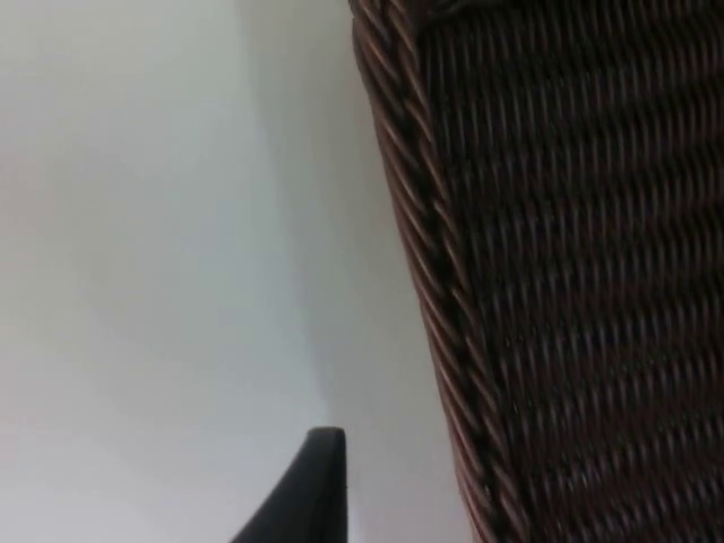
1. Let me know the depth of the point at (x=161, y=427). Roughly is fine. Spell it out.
Ten inches.
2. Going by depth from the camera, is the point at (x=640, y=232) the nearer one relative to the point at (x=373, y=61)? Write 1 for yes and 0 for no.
0
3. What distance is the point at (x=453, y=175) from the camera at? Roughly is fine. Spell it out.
Ten inches.
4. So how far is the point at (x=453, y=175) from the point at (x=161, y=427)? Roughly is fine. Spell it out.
Five inches.
